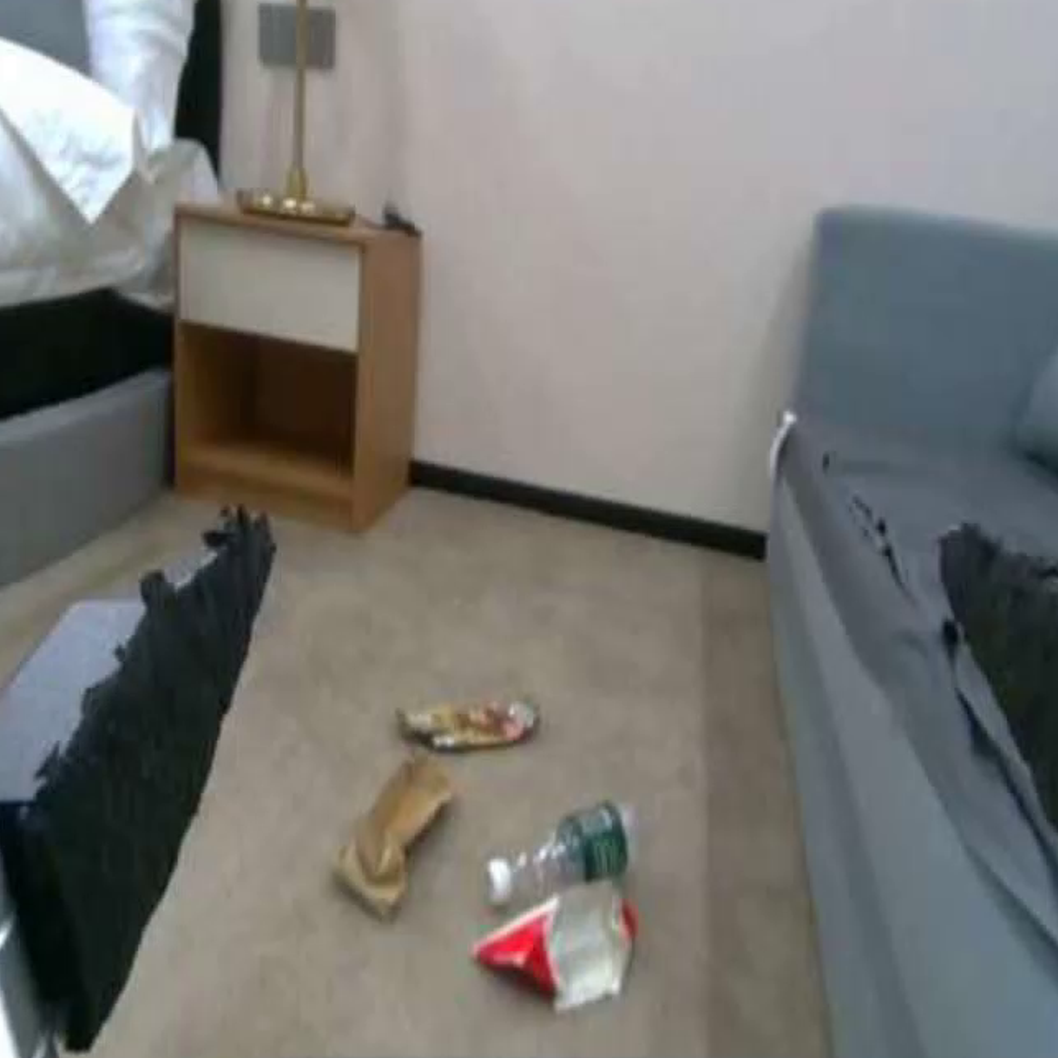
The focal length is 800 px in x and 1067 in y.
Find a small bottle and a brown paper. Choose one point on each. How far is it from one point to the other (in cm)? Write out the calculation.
Small bottle: at (591, 844), depth ~ 83.8 cm
Brown paper: at (371, 866), depth ~ 80.3 cm
Difference across the image ~ 22.3 cm
Depth difference = 83.8 - 80.3 = 3.5 cm
Total distance = sqrt(difference across the image**2 + depth difference**2) = sqrt(22.3**2 + 3.5**2) = 22.6 cm
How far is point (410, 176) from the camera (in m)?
1.770
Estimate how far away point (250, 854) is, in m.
0.842
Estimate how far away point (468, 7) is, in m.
1.677
